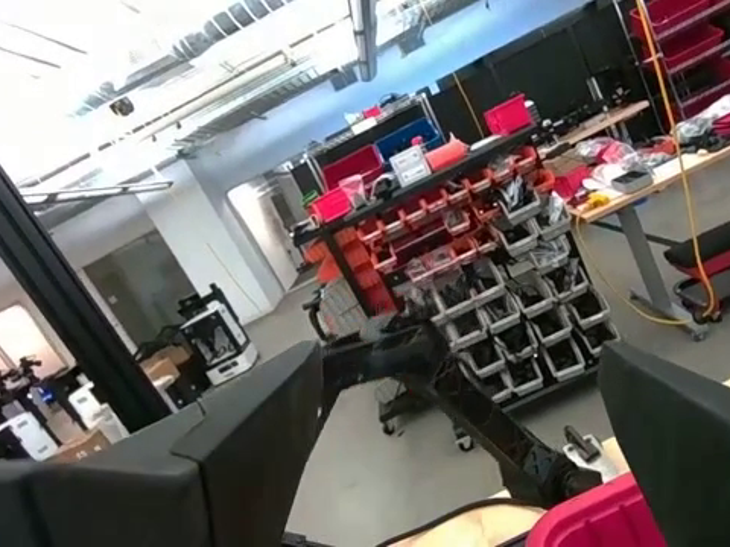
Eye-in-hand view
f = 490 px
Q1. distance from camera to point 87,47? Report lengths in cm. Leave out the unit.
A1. 352

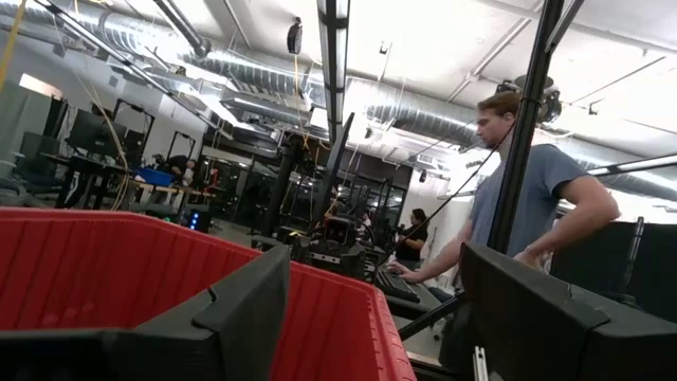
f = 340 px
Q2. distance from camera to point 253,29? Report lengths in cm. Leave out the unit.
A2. 462

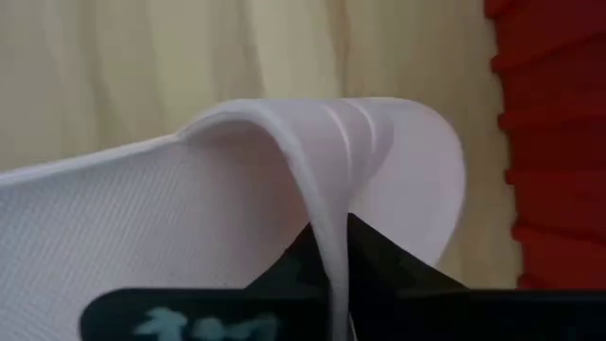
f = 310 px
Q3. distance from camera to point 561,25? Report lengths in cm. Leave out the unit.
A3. 14

